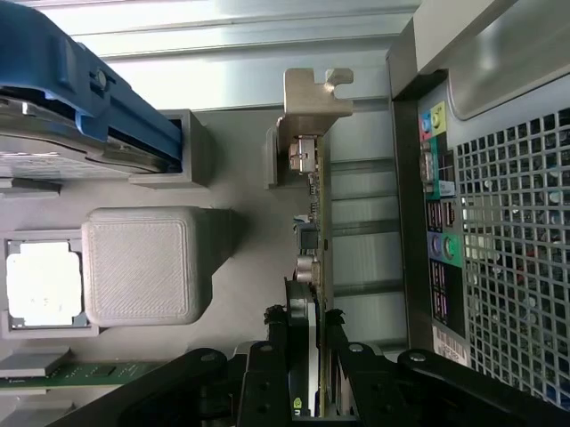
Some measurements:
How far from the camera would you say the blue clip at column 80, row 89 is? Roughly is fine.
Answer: 9 centimeters.
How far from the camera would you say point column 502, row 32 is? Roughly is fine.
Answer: 14 centimeters.
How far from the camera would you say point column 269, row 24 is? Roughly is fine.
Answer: 22 centimeters.
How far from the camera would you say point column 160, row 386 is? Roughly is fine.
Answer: 9 centimeters.
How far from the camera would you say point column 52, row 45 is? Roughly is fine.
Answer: 7 centimeters.
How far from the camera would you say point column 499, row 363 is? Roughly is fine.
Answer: 15 centimeters.
